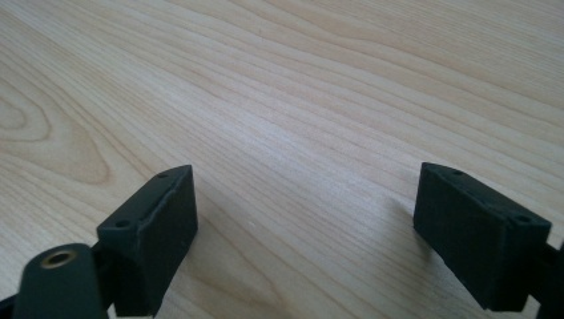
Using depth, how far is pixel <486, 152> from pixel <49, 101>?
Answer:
roughly 19.1 centimetres
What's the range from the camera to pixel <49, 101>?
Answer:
roughly 12.9 centimetres
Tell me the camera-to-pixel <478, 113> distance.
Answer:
roughly 12.8 centimetres
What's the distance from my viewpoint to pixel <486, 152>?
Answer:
roughly 11.9 centimetres
